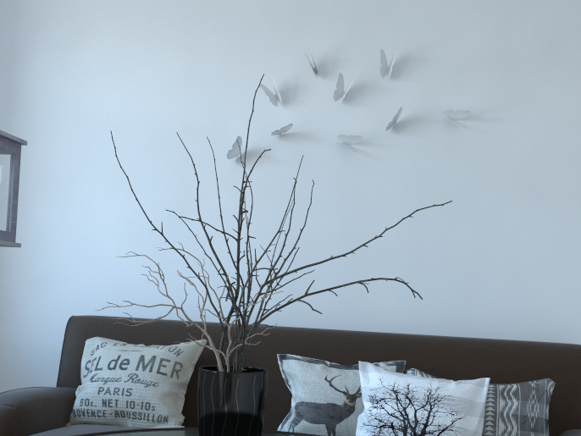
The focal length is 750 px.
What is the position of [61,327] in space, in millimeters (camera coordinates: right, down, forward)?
(-1048, 500, 3407)

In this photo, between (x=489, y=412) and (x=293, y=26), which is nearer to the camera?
(x=489, y=412)

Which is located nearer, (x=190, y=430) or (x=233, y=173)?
(x=190, y=430)

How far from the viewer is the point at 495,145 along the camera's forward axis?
3.10m

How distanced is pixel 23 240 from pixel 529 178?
7.44 feet

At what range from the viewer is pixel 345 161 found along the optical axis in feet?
10.6

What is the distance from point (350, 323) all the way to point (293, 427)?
0.62 metres

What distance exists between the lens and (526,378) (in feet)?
8.94

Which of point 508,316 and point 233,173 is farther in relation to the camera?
point 233,173

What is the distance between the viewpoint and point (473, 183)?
3103 mm

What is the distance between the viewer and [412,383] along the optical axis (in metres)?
2.54

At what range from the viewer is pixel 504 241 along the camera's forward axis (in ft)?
10.0

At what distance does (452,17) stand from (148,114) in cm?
139

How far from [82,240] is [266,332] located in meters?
1.03

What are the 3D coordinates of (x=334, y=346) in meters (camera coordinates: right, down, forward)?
(0.17, 0.50, 2.90)

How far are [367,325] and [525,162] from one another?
92 centimetres

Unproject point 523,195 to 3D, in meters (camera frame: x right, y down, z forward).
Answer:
(0.94, -0.09, 3.06)

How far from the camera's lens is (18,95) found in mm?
3577

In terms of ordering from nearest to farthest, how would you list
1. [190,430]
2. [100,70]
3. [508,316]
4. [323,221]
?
[190,430] → [508,316] → [323,221] → [100,70]

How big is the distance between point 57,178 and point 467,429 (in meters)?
2.15

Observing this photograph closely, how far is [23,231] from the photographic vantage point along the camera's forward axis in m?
3.50

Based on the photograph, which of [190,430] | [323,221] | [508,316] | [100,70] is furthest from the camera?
[100,70]

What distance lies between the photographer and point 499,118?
3.11m
